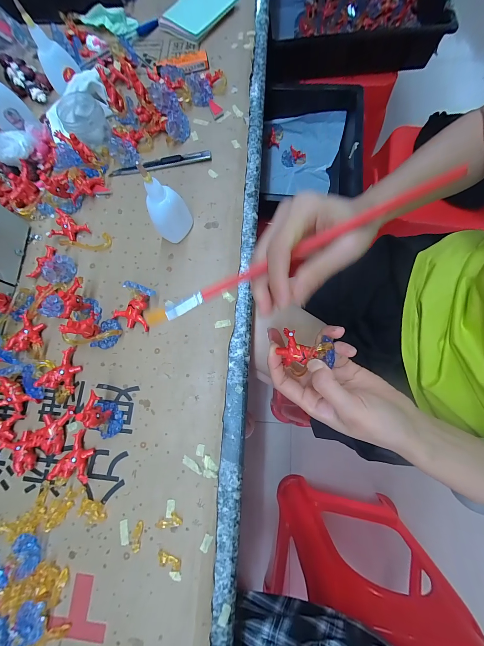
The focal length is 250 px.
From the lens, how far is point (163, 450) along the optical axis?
26.1 cm

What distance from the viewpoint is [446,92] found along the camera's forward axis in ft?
4.178

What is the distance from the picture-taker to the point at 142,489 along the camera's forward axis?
255mm

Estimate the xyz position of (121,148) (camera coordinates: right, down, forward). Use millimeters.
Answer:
(-159, -231, 331)

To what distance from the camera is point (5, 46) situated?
0.421 meters

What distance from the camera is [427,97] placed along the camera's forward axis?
1277 mm

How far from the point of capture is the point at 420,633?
1.423ft

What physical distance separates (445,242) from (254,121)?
319 mm

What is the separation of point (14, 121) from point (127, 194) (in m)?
0.196

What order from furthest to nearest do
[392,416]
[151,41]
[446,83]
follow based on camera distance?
[446,83] → [151,41] → [392,416]

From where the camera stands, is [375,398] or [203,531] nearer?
[375,398]

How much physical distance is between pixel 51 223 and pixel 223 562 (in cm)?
44.9

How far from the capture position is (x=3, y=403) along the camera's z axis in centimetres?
27.6

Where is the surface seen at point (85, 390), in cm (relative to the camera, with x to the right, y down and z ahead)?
(-17.6, 7.6, 28.1)

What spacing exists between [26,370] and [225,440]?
0.223 metres

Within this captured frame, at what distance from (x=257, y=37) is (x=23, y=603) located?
0.767 meters

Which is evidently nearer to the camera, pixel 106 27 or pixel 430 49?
pixel 106 27

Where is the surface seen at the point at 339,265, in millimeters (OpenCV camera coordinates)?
(76, -45, 195)

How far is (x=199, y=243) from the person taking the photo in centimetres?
31.2

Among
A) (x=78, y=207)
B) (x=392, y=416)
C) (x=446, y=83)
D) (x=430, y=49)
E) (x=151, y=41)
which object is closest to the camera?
(x=392, y=416)

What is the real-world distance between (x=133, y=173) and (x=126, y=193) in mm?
32

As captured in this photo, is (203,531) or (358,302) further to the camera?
(358,302)

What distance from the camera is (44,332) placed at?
11.85 inches
